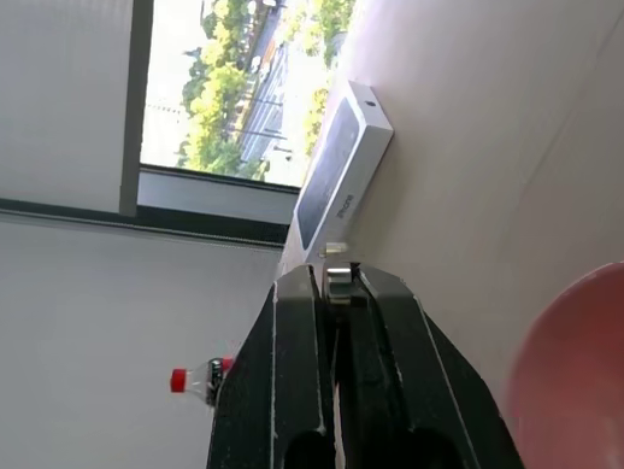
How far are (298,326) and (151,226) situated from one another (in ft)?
2.921

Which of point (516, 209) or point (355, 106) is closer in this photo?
point (516, 209)

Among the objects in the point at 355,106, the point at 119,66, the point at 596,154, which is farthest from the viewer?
the point at 119,66

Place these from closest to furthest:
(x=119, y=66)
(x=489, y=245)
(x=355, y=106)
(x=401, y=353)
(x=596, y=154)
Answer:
(x=401, y=353), (x=596, y=154), (x=489, y=245), (x=355, y=106), (x=119, y=66)

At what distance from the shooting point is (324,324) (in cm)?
7.7

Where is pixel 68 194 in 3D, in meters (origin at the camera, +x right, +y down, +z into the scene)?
(-0.445, -0.073, 0.840)

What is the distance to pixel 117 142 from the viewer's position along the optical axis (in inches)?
31.92

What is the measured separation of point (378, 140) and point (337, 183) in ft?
0.200

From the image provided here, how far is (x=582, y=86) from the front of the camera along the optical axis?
0.789 ft

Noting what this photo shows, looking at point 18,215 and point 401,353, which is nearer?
point 401,353

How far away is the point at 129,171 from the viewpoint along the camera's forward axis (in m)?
0.831

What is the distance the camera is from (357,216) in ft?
1.624

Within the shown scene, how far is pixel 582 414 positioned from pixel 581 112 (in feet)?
0.464

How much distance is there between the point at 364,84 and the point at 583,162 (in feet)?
1.044

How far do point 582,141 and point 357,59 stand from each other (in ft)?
1.210

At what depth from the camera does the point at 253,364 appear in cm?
6.7

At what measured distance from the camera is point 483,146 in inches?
12.04

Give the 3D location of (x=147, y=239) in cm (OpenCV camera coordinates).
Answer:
(-32.5, 0.9, 92.2)

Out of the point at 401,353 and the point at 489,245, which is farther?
the point at 489,245

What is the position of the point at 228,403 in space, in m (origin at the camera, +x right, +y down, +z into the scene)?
(-0.011, 0.022, 0.061)

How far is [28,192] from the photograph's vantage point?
830 mm

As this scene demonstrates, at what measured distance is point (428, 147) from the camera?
1.223ft

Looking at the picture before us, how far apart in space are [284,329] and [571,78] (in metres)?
0.241
